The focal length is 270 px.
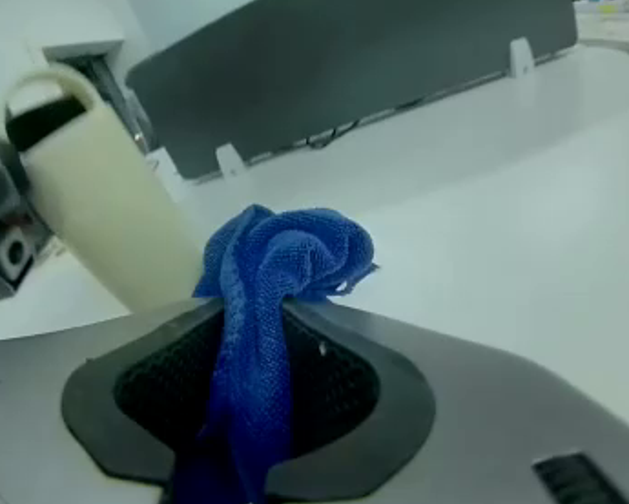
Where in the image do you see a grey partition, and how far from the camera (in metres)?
[385,48], 0.338 metres

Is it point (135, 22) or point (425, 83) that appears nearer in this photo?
point (425, 83)

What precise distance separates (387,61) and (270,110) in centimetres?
20.0

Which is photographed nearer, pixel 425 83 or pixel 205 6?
pixel 425 83

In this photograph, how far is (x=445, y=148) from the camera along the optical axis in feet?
1.004

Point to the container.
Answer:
(103,201)

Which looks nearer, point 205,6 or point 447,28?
point 447,28

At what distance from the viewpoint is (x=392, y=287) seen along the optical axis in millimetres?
211

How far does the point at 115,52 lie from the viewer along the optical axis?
181.3 cm

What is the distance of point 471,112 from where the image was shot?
340 mm

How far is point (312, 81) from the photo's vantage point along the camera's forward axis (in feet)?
1.199

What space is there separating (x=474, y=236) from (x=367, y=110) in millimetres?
288

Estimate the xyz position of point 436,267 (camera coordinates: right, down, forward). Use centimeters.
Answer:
(9.0, 1.4, 20.9)

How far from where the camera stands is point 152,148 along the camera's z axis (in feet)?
4.441

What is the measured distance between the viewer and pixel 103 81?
5.891 feet

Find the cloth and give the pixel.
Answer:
[267,285]

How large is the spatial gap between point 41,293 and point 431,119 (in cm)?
72.1

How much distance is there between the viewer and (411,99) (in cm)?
39.7

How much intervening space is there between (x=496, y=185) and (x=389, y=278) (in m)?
0.137

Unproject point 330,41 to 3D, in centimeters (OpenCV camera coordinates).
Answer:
(3.8, -29.7, 32.5)
